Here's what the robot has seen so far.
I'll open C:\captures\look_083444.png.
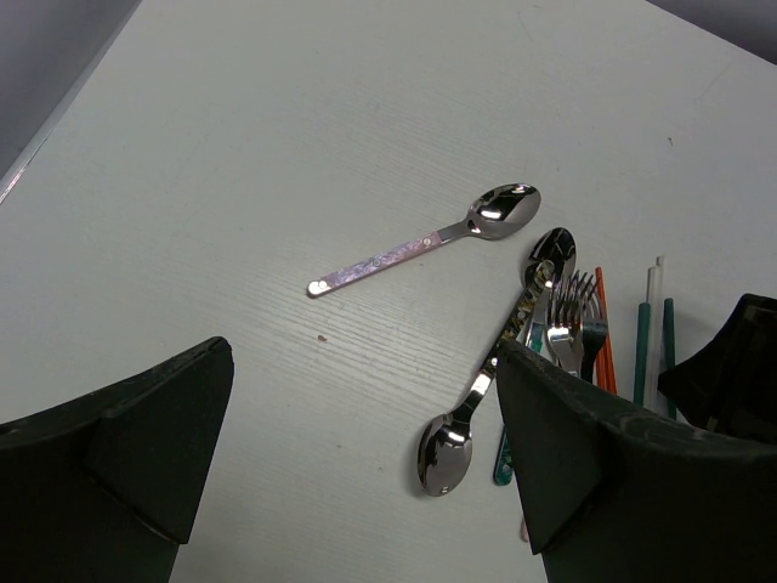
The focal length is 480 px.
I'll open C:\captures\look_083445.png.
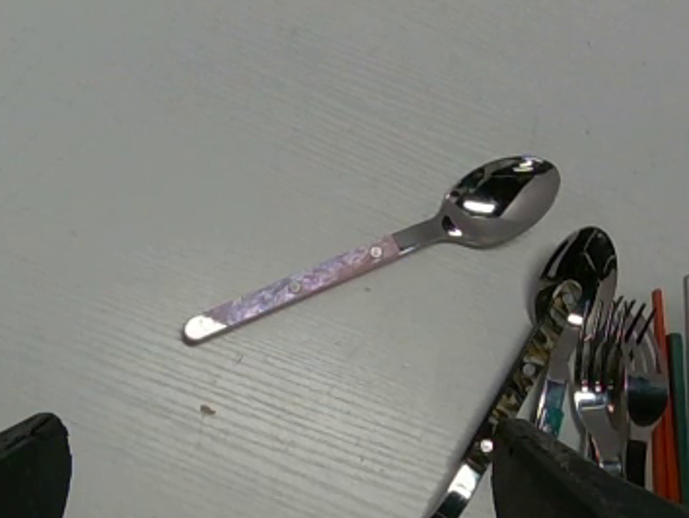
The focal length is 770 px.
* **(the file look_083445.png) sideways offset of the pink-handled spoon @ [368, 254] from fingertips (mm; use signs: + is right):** +36
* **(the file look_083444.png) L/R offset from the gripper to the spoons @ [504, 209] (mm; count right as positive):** +106
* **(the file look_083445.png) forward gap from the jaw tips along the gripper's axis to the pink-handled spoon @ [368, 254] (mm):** 199
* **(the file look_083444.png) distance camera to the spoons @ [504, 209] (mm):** 390
